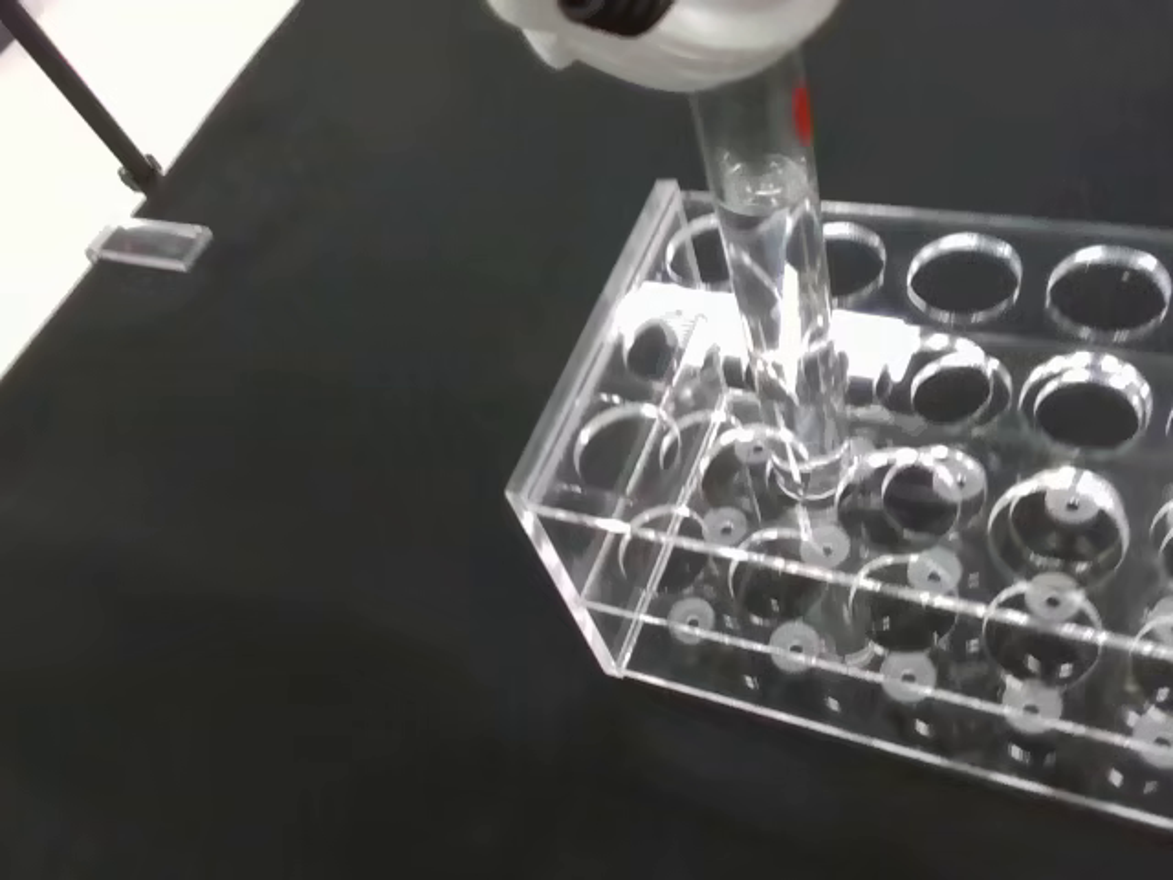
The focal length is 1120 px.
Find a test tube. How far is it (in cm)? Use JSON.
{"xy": [752, 120], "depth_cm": 16.6}
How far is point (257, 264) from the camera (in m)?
0.373
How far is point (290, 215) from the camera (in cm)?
38.5
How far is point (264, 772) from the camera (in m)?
0.263
